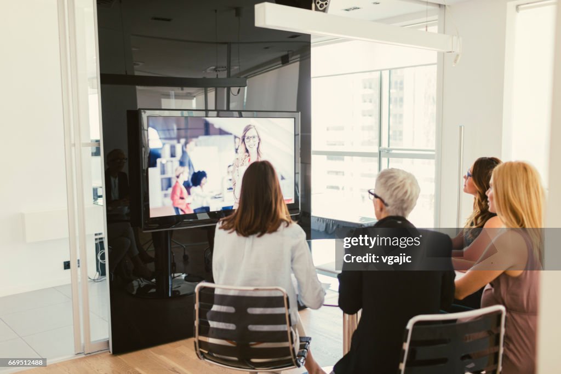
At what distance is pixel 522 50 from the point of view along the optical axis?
15.9ft

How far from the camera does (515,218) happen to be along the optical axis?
7.49 feet

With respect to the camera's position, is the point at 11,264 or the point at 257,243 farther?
the point at 11,264

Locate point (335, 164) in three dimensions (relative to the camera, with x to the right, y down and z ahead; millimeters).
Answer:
(825, -336, 7848)

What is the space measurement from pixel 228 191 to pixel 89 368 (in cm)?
156

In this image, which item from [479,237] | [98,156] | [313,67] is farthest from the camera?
[313,67]

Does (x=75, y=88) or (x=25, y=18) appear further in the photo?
(x=25, y=18)

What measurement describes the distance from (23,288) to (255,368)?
12.9 feet

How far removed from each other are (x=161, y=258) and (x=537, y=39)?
379 cm

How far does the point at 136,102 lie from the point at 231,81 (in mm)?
812

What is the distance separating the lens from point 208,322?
2406mm

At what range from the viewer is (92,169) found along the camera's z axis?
3668 millimetres

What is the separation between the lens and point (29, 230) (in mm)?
5137

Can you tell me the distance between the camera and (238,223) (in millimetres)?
2359

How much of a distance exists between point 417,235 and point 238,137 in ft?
7.64

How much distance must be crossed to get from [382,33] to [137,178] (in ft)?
6.16

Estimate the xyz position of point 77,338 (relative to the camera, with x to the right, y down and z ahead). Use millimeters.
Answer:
(-1418, 1056, 3660)

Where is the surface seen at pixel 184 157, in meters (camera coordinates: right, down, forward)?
(-0.69, -0.21, 3.77)

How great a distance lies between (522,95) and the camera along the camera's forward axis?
16.0 feet

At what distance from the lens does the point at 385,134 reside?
24.0 ft

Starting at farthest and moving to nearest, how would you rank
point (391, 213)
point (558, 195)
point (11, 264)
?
point (11, 264) > point (391, 213) > point (558, 195)

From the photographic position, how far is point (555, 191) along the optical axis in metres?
1.77

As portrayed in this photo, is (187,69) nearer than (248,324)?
No
